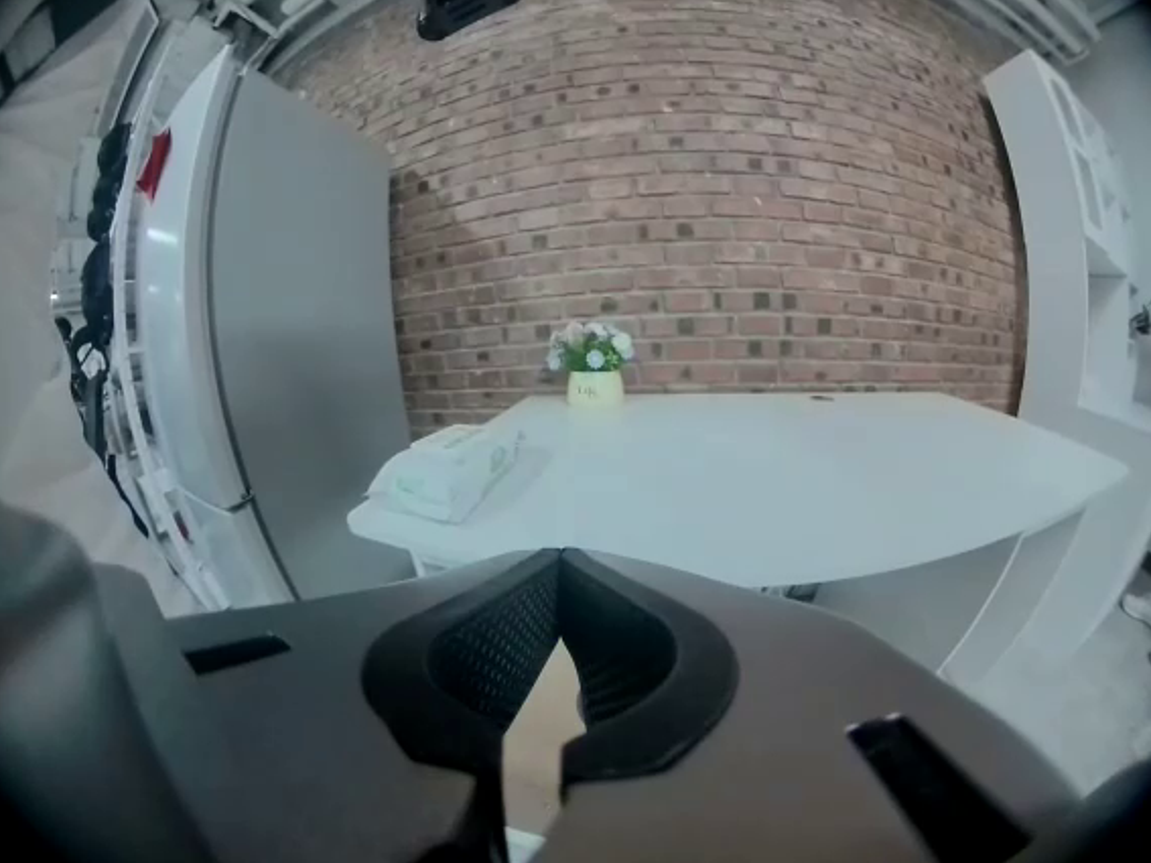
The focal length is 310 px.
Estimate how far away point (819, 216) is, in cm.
58.3
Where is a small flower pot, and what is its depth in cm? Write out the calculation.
Pixel: (589, 388)
Endpoints: (569, 389), (622, 389)
Size in pixels = 622 - 569 = 53 px
Physical size ≈ 11.3 cm
Depth = focal length * physical size / size in pixels = 310 * 11.3 / 53 = 66.1 cm
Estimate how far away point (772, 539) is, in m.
0.208
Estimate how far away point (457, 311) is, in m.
0.808
